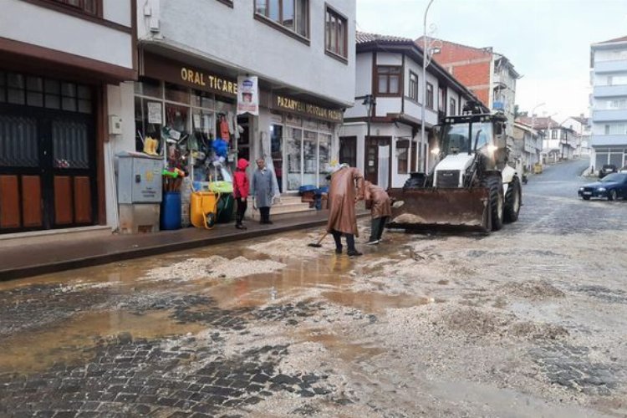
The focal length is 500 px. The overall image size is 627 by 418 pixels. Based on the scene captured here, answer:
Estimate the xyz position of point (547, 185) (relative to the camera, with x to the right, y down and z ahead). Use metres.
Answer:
(20.03, -2.04, 42.62)

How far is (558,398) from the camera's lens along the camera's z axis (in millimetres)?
3336

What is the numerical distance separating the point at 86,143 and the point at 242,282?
19.1 feet

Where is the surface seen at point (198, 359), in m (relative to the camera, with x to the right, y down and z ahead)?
(-0.92, 1.21, 3.98)

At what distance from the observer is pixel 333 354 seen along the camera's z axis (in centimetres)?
410

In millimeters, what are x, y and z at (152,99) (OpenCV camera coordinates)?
(-3881, -2631, 11992)

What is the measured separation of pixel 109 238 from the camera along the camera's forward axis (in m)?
10.1

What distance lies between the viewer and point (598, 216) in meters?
16.6

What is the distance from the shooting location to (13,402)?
128 inches

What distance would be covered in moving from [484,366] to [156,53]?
34.0 feet

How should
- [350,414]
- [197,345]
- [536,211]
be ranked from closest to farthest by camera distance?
1. [350,414]
2. [197,345]
3. [536,211]

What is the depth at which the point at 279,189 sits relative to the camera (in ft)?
56.1

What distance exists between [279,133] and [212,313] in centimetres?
1228

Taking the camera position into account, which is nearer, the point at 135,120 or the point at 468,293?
the point at 468,293

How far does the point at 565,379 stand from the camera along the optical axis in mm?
3627

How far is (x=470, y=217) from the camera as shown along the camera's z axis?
38.1ft

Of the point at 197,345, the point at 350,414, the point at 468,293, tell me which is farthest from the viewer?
the point at 468,293

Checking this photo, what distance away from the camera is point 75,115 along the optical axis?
405 inches

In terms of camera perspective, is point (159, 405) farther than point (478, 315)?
No

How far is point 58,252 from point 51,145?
2.60 meters

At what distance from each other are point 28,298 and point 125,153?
5.22m

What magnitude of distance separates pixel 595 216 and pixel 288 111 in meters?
10.7

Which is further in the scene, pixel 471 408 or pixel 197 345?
pixel 197 345
